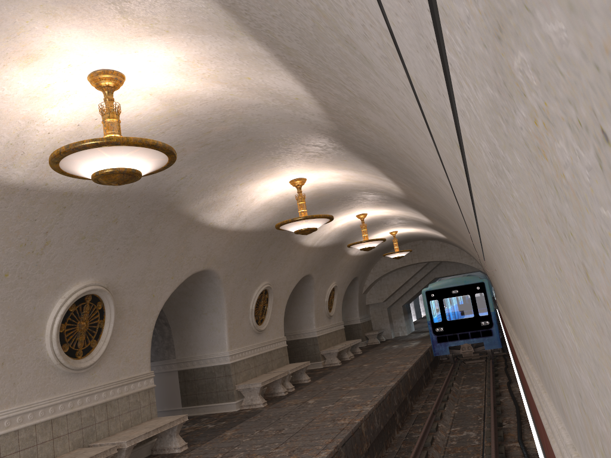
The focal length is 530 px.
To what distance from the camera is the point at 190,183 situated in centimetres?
752

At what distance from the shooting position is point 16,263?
19.6 ft

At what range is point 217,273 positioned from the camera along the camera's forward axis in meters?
10.4

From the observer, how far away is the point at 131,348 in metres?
8.24

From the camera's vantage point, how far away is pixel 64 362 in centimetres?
682

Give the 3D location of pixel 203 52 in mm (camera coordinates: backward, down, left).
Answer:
(-4079, -1359, 789)

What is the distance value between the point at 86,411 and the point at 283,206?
5.06 metres

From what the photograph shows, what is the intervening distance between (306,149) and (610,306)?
6.85 m

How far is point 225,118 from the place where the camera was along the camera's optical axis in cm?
582

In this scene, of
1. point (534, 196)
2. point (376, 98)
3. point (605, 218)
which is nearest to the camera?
point (605, 218)

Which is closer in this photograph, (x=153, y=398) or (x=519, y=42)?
(x=519, y=42)

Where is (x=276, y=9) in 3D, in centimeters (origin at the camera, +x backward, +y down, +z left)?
(-254, -105, 14)

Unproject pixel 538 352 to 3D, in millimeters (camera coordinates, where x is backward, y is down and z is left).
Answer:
(-2069, 482, -911)

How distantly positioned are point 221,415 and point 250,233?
3747 mm

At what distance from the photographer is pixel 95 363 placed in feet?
24.2

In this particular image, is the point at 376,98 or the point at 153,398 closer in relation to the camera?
the point at 376,98

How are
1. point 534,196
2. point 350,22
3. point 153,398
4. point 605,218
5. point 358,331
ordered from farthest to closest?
point 358,331 > point 153,398 > point 350,22 > point 534,196 > point 605,218

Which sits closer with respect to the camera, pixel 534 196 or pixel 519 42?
pixel 519 42

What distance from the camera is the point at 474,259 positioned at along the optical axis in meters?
21.7

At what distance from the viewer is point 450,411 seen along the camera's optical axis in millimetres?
12840

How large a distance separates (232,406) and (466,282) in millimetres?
9425

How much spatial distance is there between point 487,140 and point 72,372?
289 inches

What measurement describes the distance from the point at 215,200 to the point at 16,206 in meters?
3.31
